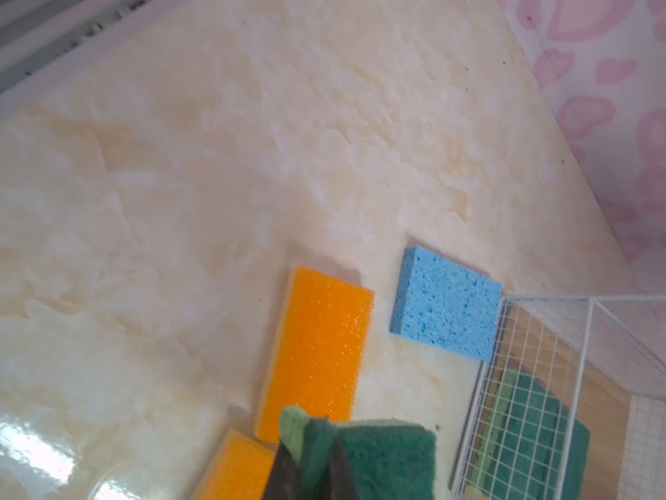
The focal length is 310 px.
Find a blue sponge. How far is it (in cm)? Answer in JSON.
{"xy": [446, 298], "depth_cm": 28.6}
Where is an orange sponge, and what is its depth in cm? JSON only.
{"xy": [311, 379], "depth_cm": 22.0}
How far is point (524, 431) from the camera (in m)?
0.294
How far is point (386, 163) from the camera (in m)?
0.284
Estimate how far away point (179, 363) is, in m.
0.202
